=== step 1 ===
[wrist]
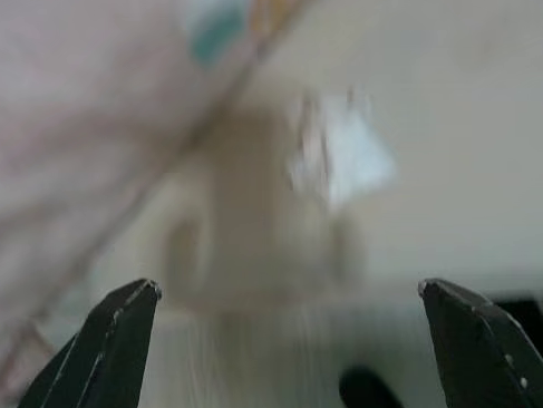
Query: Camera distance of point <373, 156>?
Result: around 0.234 meters
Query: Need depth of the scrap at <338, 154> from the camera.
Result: around 0.238 meters
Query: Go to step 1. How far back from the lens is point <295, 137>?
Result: around 0.242 meters
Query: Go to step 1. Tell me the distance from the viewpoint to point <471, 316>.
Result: around 0.088 meters
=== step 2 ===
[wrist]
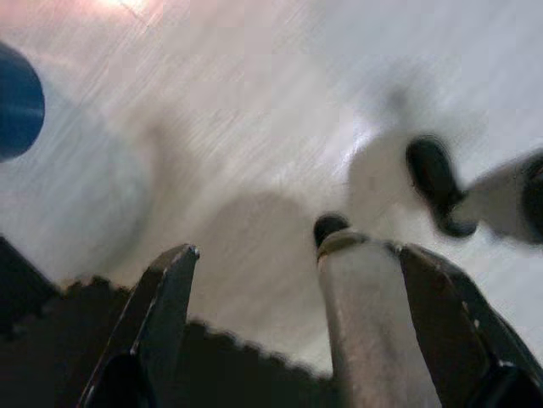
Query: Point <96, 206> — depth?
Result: around 0.645 meters
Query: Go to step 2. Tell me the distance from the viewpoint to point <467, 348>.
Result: around 0.073 meters
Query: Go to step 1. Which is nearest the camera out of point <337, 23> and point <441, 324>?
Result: point <441, 324>
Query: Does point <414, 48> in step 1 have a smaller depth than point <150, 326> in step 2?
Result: no
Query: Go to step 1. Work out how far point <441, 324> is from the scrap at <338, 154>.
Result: around 0.146 meters
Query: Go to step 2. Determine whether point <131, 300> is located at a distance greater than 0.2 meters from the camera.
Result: no
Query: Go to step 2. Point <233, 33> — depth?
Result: around 0.582 meters
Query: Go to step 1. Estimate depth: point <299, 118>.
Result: around 0.242 meters
